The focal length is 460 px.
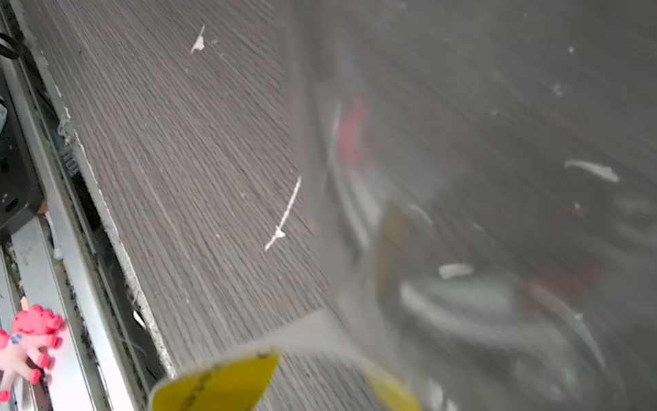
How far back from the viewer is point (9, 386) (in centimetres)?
19.0

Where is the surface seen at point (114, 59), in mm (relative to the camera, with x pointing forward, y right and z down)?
(285, -144, -93)

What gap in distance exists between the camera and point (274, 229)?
0.211 meters

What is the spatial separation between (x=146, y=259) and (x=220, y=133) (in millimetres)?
73

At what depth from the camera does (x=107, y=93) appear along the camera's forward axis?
27.3cm

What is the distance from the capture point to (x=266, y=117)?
0.779 ft

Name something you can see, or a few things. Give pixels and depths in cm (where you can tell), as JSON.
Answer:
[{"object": "clear glass bottle", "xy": [513, 203]}, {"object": "white paper scraps", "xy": [278, 229], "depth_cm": 21.0}]

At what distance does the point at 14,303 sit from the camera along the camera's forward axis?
0.219 m

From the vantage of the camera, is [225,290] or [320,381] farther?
[225,290]

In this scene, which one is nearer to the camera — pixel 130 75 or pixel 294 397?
pixel 294 397

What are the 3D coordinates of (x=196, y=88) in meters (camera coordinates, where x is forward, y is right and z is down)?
(0.257, -0.077, -0.063)

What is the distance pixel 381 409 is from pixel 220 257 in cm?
8.6

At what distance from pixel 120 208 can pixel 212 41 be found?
0.364 ft

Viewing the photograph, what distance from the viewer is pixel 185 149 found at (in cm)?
24.0

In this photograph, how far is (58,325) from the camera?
0.205m

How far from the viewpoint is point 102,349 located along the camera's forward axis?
7.85 inches

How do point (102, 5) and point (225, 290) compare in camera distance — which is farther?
point (102, 5)

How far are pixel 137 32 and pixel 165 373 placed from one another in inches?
8.38
